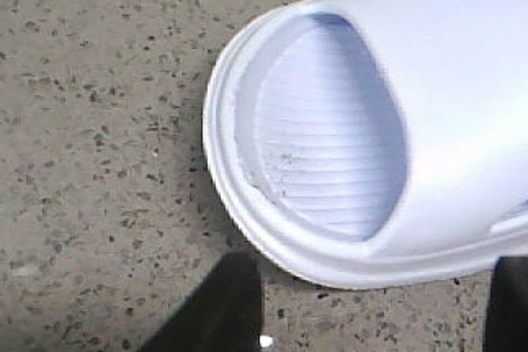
[request] Distance between end-effector fingertips and the slipper at (425, 126)? Answer in meters.
[reply] 0.10 m
